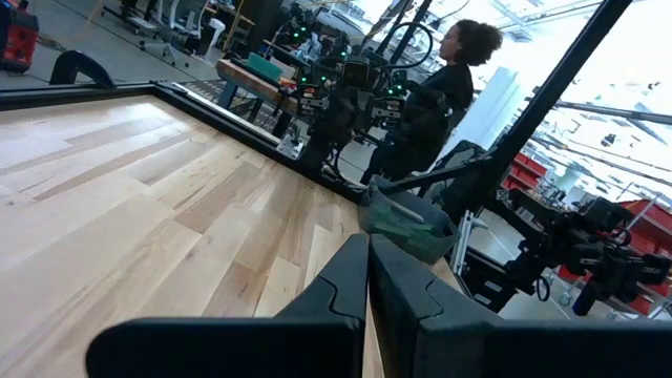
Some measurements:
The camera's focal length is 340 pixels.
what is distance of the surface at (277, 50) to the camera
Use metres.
2.975

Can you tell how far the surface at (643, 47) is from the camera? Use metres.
3.702

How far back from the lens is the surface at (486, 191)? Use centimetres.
76.6

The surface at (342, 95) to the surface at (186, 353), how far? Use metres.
0.711

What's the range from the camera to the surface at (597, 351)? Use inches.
1.4

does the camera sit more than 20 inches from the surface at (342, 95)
Yep.

